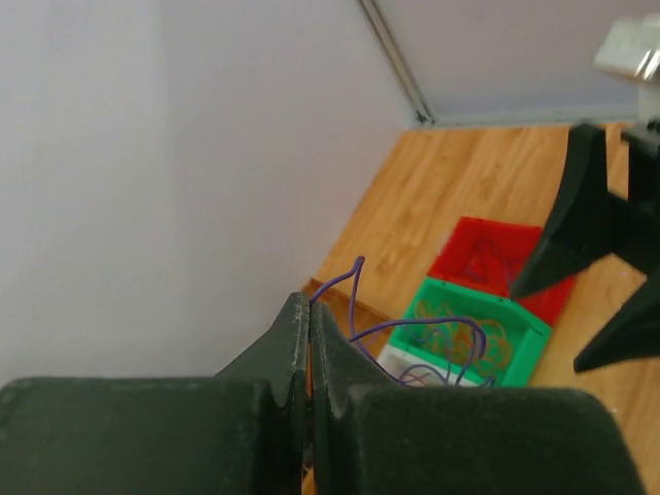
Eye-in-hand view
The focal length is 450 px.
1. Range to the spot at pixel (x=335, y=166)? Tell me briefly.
I'd say 94.1 cm.
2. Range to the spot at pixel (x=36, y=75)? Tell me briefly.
I'd say 53.8 cm.
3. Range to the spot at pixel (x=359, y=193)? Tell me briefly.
I'd say 100.8 cm.
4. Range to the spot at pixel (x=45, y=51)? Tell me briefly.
I'd say 53.9 cm.
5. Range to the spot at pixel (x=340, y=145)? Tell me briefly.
I'd say 94.2 cm.
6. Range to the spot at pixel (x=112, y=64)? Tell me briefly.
I'd say 60.2 cm.
